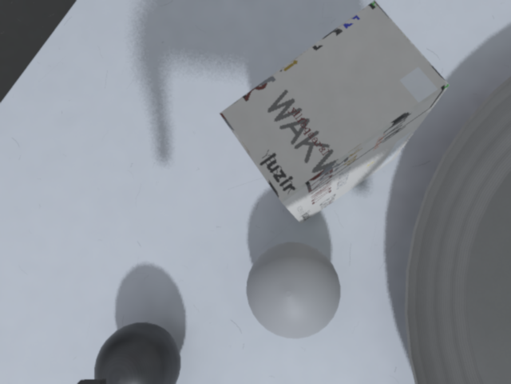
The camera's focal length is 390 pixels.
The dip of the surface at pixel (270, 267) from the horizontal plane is 38 deg.
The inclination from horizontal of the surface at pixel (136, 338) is 52 deg.
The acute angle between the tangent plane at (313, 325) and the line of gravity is 38 deg.
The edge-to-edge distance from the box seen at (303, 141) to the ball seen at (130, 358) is 8 cm.
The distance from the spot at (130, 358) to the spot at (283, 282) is 8 cm.
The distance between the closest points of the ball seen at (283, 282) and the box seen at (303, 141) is 1 cm.
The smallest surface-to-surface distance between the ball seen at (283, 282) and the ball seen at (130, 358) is 4 cm.
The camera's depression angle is 77 deg.
